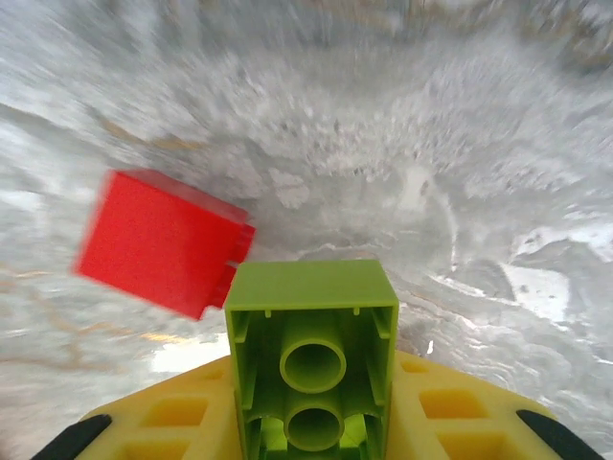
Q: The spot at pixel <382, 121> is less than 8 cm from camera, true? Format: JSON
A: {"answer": false}
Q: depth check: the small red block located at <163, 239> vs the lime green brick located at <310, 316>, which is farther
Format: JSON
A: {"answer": "small red block"}
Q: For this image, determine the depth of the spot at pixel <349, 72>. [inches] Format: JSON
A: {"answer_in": 5.1}
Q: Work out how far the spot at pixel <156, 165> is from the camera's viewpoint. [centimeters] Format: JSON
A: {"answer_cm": 13.0}
